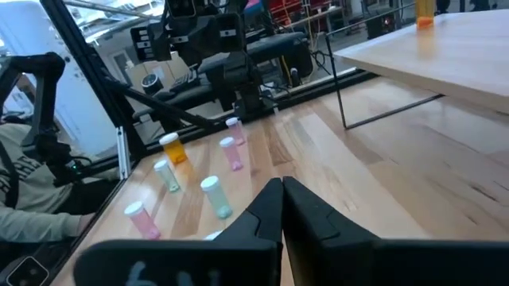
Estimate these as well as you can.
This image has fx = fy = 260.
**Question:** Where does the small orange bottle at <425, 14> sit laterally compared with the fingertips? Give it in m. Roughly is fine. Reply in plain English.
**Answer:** The TCP must translate sideways to align with the small orange bottle at <425, 14>, by 0.24 m right.

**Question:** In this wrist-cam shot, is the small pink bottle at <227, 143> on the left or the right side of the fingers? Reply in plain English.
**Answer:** The side of the gripper that the small pink bottle at <227, 143> is on is the left.

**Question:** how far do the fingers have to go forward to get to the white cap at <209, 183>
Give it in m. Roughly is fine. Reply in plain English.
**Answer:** To be level with the white cap at <209, 183>, the gripper must still advance 0.22 m.

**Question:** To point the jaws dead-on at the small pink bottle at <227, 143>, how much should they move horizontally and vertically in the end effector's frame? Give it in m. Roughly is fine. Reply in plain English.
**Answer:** The sideways and vertical offset from the gripper's axis to the small pink bottle at <227, 143> is 0.07 m left and 0.11 m down.

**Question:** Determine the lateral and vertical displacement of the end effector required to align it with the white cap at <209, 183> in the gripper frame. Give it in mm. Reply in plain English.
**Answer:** The sideways and vertical offset from the gripper's axis to the white cap at <209, 183> is 79 mm left and 123 mm down.

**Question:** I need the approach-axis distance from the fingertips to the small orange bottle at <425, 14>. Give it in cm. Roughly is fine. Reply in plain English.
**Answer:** Looking down the gripper's axis, the fingertips are behind the small orange bottle at <425, 14> by 33 cm.

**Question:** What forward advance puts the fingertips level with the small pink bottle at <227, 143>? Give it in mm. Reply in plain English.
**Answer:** To be level with the small pink bottle at <227, 143>, the gripper must still advance 350 mm.

